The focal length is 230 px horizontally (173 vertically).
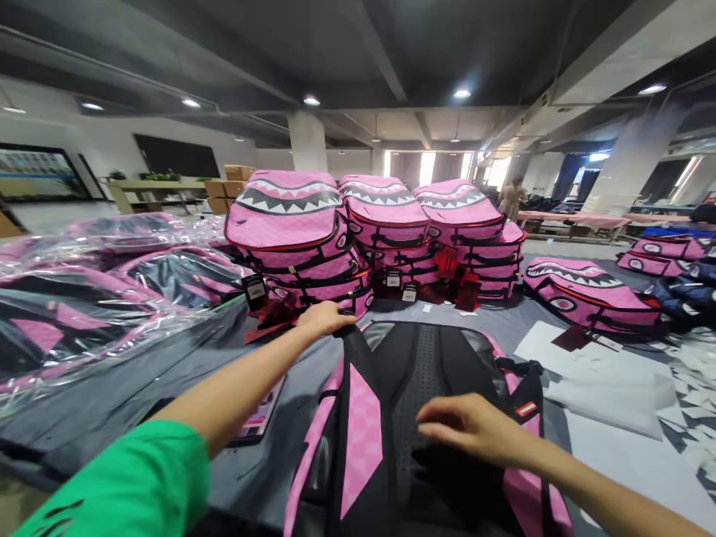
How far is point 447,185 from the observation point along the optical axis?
1.034m

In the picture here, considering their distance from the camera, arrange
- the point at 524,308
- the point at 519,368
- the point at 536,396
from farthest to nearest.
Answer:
the point at 524,308 → the point at 519,368 → the point at 536,396

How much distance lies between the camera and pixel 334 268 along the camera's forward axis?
0.731 metres

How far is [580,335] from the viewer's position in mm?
650

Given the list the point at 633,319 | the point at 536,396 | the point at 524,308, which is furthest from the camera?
the point at 524,308

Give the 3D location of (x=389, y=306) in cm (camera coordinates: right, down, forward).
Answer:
(12.1, 19.3, 88.7)

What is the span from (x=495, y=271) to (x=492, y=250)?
118 mm

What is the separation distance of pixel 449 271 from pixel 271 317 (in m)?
0.676

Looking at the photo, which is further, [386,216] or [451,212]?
[451,212]

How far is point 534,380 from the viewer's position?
0.396 m

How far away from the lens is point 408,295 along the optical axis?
36.10 inches

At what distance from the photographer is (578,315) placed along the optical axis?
27.40 inches

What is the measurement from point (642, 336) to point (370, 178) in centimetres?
123.4

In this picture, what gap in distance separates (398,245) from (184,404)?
72.8 cm

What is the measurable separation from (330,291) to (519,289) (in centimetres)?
82.5

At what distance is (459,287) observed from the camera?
0.881 metres

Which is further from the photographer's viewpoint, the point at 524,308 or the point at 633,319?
the point at 524,308

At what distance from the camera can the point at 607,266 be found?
1.290m

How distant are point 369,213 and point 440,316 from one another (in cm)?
53.3

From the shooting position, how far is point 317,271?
2.377 feet

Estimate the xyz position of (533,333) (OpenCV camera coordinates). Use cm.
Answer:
(56.3, 27.9, 67.8)

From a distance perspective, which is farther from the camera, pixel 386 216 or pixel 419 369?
pixel 386 216

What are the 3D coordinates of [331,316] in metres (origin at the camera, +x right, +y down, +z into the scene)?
(-0.042, 0.107, 0.401)
